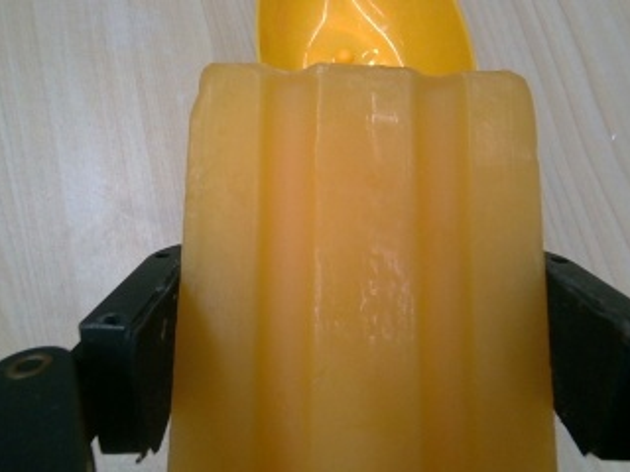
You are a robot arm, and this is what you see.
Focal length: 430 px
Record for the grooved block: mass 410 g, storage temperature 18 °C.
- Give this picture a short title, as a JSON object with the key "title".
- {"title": "Grooved Amber Block Between Gripper Fingers"}
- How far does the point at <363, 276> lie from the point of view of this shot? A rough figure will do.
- 74 mm
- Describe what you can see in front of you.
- A yellow-orange, slightly translucent block with grooves running along its length sits between the black fingers of my gripper. Behind it is part of a shiny, deep yellow object with a curved, hollow shape. Both are over a pale surface with a wood grain pattern.
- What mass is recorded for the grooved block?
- 410 g
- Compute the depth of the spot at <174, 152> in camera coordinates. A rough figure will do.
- 202 mm
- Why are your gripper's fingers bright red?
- They aren't red; the fingers are black.
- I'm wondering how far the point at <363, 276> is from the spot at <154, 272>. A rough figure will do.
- 39 mm
